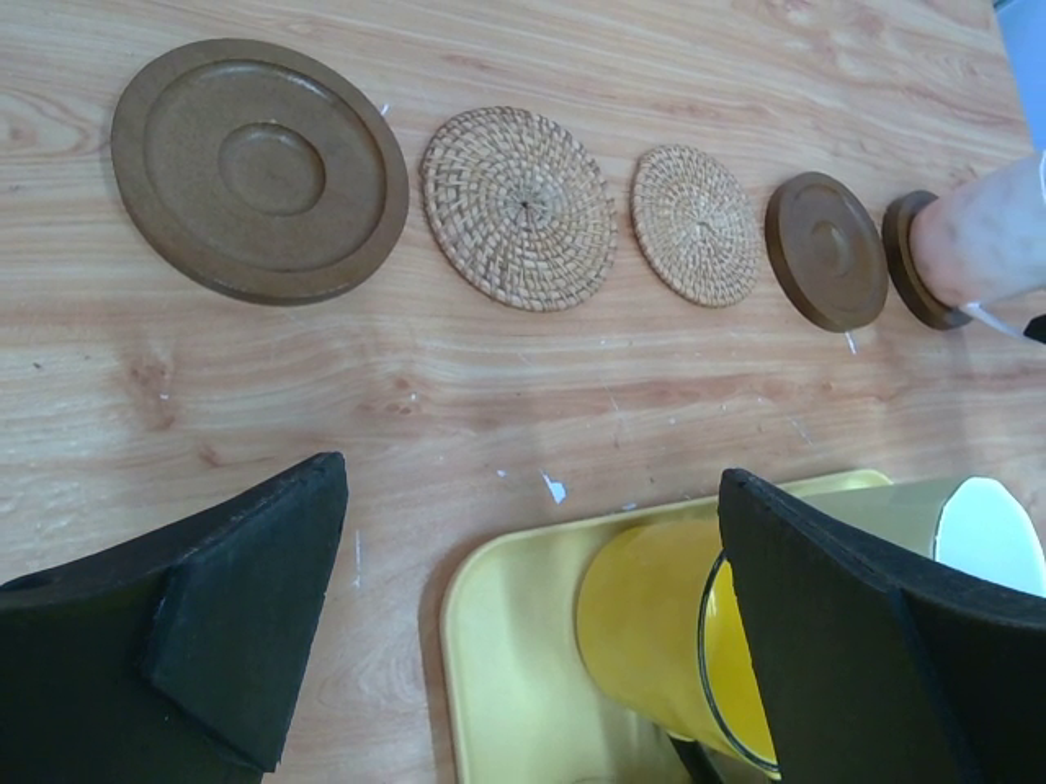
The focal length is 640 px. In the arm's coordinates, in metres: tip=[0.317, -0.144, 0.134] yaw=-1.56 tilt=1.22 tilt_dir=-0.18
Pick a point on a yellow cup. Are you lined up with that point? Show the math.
Yellow cup: at (654, 639)
Going straight down, the gripper lands at: (388, 522)
Offset right in the image: about 0.085 m
Offset up in the image: about -0.040 m
Image right, in the arm's axes = (cos(yaw), sin(yaw)) = (cos(-1.56), sin(-1.56)) = (0.011, -1.000)
Image up, in the arm's axes = (-sin(yaw), cos(yaw)) = (1.000, 0.011)
Move = offset right * image right + offset up * image up = 0.085 * (0.011, -1.000) + (-0.040) * (1.000, 0.011) = (-0.039, -0.085) m
Goal = tip + move = (0.317, -0.144) + (-0.039, -0.085) = (0.278, -0.229) m
Distance to move = sqrt((-0.039)^2 + (-0.085)^2) = 0.094 m
Lined up (within 0.02 m)? 0.094 >= 0.02, so no
